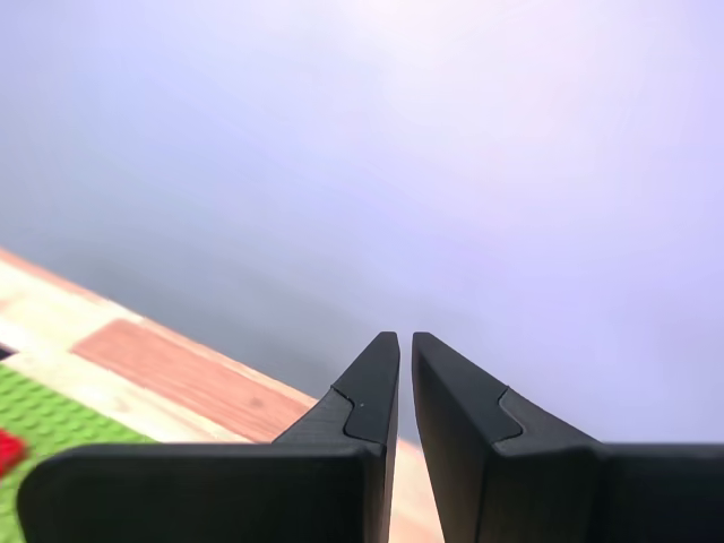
Question: In terms of distance from the camera, by what margin does the spot at pixel [337, 320] exceed the baseplate at [45, 422]?
Answer: around 0.713 m

Question: How far is the spot at pixel [246, 338] from where the picture was taken?
Answer: around 1.232 m

Question: Tell which is farther away: the spot at pixel [646, 29] or the spot at pixel [348, 351].
Answer: the spot at pixel [348, 351]

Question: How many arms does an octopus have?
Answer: An octopus has eight arms.

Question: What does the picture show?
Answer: A dark gripper is in front of a wooden surface with a studded green baseplate and a red object at the left, against a plain pale bluish background.

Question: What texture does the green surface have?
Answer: Rows of small raised studs

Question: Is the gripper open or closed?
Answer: Nearly closed, with a narrow gap

